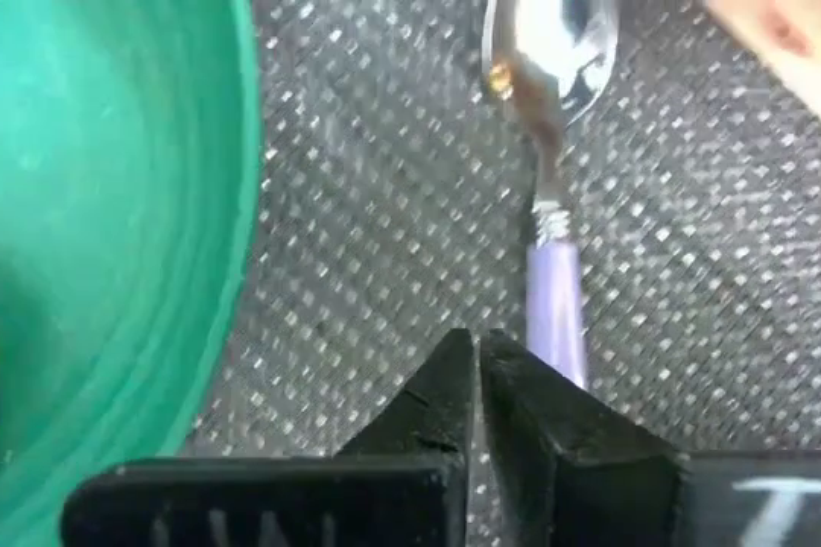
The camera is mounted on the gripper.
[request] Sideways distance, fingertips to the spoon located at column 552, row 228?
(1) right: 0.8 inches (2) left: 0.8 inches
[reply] (1)
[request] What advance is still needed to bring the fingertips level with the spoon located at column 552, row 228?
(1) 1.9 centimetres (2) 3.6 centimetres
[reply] (2)
